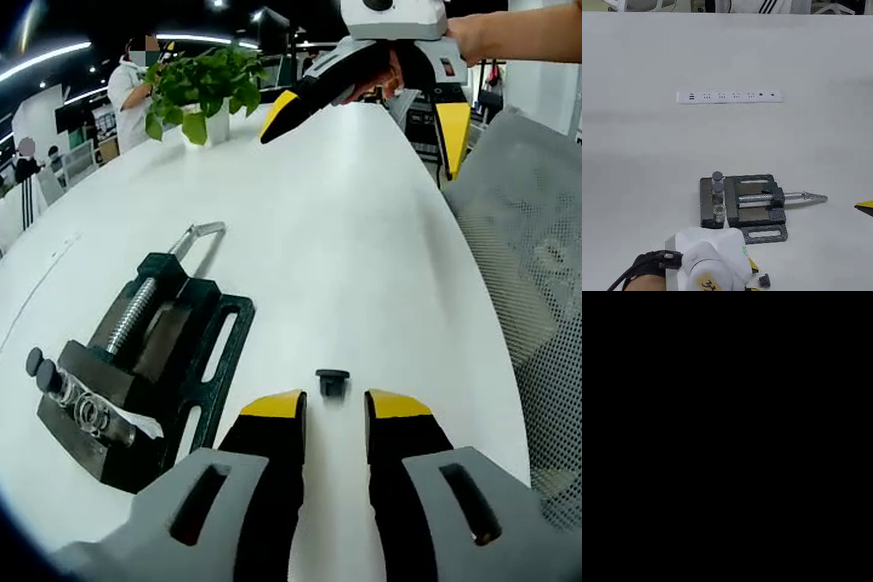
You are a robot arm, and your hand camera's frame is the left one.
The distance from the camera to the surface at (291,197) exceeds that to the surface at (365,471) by 203 millimeters.
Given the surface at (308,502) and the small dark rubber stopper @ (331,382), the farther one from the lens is the small dark rubber stopper @ (331,382).
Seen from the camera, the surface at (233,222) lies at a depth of 274 millimeters.
